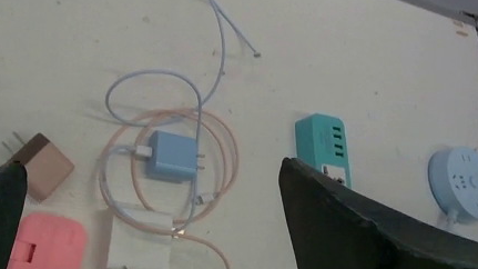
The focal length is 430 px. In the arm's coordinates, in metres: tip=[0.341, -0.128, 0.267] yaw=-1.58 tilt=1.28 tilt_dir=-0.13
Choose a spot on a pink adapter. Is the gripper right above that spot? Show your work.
Pink adapter: pixel (43, 255)
Spot straight below the gripper: (50, 234)
Gap right in the picture ≈ -0.003 m
Gap up in the picture ≈ -0.016 m
Picture right, in the arm's axes = (cos(yaw), sin(yaw)) = (cos(-1.58), sin(-1.58)) = (-0.009, -1.000)
Picture up, in the arm's axes = (-sin(yaw), cos(yaw)) = (1.000, -0.009)
Move = gap right × picture right + gap up × picture up = -0.003 × (-0.009, -1.000) + (-0.016) × (1.000, -0.009) = (-0.016, 0.003) m
New position = tip + move = (0.341, -0.128) + (-0.016, 0.003) = (0.325, -0.125) m
Distance to move = √((-0.016)² + 0.003²) = 0.016 m
Lined up (within 0.02 m)? 0.016 < 0.02, so yes
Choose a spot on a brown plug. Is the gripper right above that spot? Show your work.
Brown plug: pixel (43, 165)
Spot straight below the gripper: (50, 234)
Gap right in the picture ≈ -0.013 m
Gap up in the picture ≈ 0.055 m
Picture right, in the arm's axes = (cos(yaw), sin(yaw)) = (cos(-1.58), sin(-1.58)) = (-0.009, -1.000)
Picture up, in the arm's axes = (-sin(yaw), cos(yaw)) = (1.000, -0.009)
Move = gap right × picture right + gap up × picture up = -0.013 × (-0.009, -1.000) + 0.055 × (1.000, -0.009) = (0.055, 0.013) m
New position = tip + move = (0.341, -0.128) + (0.055, 0.013) = (0.396, -0.115) m
Distance to move = √(0.055² + 0.013²) = 0.057 m
Lined up (within 0.02 m)? 0.057 ≥ 0.02, so no
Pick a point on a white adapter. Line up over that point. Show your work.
White adapter: pixel (140, 242)
Spot straight below the gripper: (50, 234)
Gap right in the picture ≈ 0.073 m
Gap up in the picture ≈ -0.004 m
Picture right, in the arm's axes = (cos(yaw), sin(yaw)) = (cos(-1.58), sin(-1.58)) = (-0.009, -1.000)
Picture up, in the arm's axes = (-sin(yaw), cos(yaw)) = (1.000, -0.009)
Move = gap right × picture right + gap up × picture up = 0.073 × (-0.009, -1.000) + (-0.004) × (1.000, -0.009) = (-0.005, -0.073) m
New position = tip + move = (0.341, -0.128) + (-0.005, -0.073) = (0.336, -0.201) m
Distance to move = √((-0.005)² + (-0.073)²) = 0.073 m
Lined up before the move (within 0.02 m)? 0.073 ≥ 0.02, so no
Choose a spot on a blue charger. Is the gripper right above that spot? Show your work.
Blue charger: pixel (173, 155)
Spot straight below the gripper: (50, 234)
Gap right in the picture ≈ 0.104 m
Gap up in the picture ≈ 0.077 m
Picture right, in the arm's axes = (cos(yaw), sin(yaw)) = (cos(-1.58), sin(-1.58)) = (-0.009, -1.000)
Picture up, in the arm's axes = (-sin(yaw), cos(yaw)) = (1.000, -0.009)
Move = gap right × picture right + gap up × picture up = 0.104 × (-0.009, -1.000) + 0.077 × (1.000, -0.009) = (0.076, -0.105) m
New position = tip + move = (0.341, -0.128) + (0.076, -0.105) = (0.417, -0.233) m
Distance to move = √(0.076² + (-0.105)²) = 0.130 m
Lined up (within 0.02 m)? 0.130 ≥ 0.02, so no
